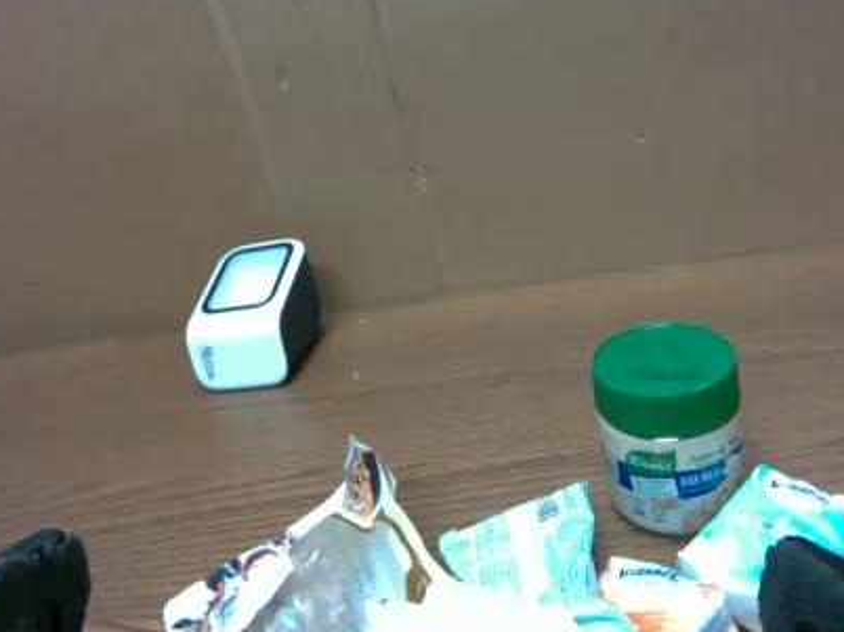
the green cap, width
Give it in centimetres. Digits only.
6.2
The green cap near 664,366 from the snack bag near 674,605, distance? Give it in centimetres. Digits only.
10.4
Please report the distance between the lens and the green cap. Give it in centimetres. Digits only.
31.5
